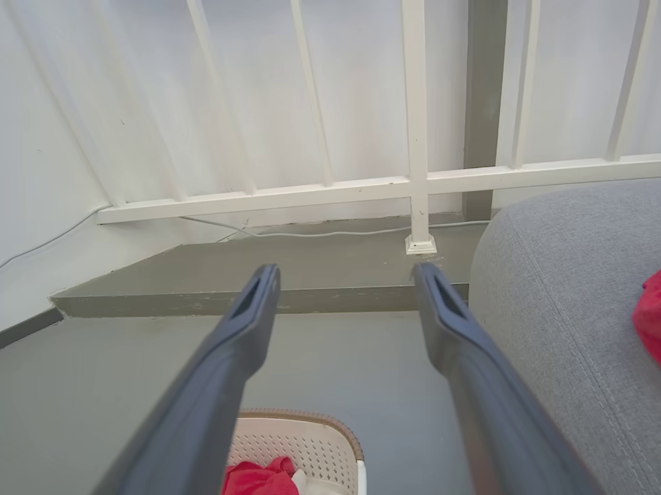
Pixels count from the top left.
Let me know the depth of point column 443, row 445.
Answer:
Depth: 51.1 cm.
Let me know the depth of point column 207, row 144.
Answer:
Depth: 101.4 cm.
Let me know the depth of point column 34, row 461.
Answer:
Depth: 59.7 cm.
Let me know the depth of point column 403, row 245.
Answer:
Depth: 86.1 cm.
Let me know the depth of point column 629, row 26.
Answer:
Depth: 69.9 cm.
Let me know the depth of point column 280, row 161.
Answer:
Depth: 102.8 cm.
